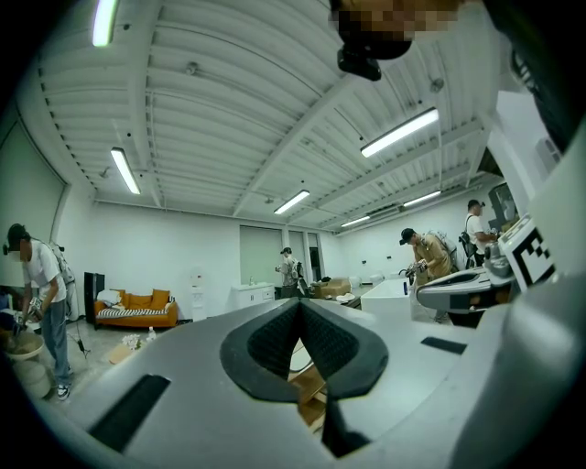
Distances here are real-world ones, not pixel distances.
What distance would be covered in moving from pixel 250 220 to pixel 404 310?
406.7 centimetres

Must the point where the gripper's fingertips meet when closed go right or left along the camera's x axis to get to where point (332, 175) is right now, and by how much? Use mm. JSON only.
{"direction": "right", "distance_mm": 719}

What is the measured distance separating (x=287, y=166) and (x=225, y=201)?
181.6 cm

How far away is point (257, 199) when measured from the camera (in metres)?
3.224

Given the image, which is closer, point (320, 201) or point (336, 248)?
point (320, 201)

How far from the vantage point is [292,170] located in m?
2.385

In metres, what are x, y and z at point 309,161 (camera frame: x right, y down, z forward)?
(0.232, -1.193, 2.192)

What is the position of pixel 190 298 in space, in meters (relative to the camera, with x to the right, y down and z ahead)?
(-2.373, 1.496, 2.499)

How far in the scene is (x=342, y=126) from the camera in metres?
1.535

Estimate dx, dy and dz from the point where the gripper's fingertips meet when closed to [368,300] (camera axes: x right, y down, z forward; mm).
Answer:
(1061, 970, 1678)

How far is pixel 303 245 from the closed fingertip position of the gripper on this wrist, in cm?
511.3

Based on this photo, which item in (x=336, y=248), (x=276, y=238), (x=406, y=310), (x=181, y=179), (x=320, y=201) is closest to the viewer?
(x=406, y=310)

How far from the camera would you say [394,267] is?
437.9 centimetres

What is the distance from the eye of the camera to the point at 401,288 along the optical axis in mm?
2277

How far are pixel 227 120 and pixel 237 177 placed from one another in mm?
1142

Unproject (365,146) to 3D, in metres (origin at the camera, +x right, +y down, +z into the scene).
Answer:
(0.927, -1.148, 1.560)

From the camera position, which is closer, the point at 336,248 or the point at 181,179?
the point at 181,179

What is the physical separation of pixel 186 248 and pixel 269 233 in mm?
2427

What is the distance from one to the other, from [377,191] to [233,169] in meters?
3.516

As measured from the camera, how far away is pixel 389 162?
219.8 centimetres

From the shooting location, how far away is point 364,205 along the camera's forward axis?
166.30 inches

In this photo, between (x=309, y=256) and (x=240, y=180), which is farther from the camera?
(x=309, y=256)

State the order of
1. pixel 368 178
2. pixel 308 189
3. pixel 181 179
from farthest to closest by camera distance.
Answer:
pixel 308 189, pixel 368 178, pixel 181 179

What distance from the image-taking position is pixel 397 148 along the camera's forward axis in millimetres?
1864

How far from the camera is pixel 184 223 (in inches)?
110.95

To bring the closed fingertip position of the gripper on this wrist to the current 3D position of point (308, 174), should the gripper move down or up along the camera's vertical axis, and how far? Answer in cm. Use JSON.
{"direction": "up", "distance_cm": 115.4}

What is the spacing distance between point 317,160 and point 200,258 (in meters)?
3.284
